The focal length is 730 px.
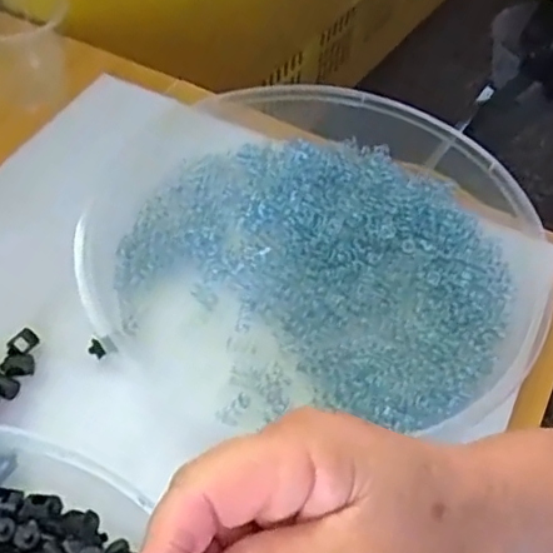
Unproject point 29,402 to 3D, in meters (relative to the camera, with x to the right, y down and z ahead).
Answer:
(-0.114, 0.058, 0.347)

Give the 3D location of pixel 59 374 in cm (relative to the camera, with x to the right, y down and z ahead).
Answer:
(-10.4, 4.7, 35.8)

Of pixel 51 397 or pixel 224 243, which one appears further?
pixel 224 243

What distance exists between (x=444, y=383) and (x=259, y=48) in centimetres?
122.1

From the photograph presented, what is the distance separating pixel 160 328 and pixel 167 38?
117.0 cm

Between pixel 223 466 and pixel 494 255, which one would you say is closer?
pixel 223 466

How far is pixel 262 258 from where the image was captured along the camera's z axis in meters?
0.406

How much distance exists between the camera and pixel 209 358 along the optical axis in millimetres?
370

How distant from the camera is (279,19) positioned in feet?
4.577

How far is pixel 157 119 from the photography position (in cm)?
48.1

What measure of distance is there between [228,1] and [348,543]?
128.0 cm

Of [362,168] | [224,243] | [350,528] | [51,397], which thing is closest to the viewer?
[350,528]

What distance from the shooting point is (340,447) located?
0.214 meters

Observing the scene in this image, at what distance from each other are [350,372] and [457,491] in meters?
0.140

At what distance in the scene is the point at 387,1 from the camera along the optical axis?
143.0 centimetres

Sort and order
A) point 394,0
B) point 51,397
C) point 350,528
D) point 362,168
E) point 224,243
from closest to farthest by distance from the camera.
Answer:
point 350,528 < point 51,397 < point 224,243 < point 362,168 < point 394,0

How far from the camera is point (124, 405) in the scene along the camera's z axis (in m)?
0.350

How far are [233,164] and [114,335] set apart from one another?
0.139 m

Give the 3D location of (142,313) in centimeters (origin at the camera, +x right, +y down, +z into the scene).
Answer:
(-6.9, 1.9, 38.4)

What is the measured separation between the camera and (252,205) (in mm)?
432

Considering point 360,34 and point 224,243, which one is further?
point 360,34

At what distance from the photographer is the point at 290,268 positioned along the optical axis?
1.320ft

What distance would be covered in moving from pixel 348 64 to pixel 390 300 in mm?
1377
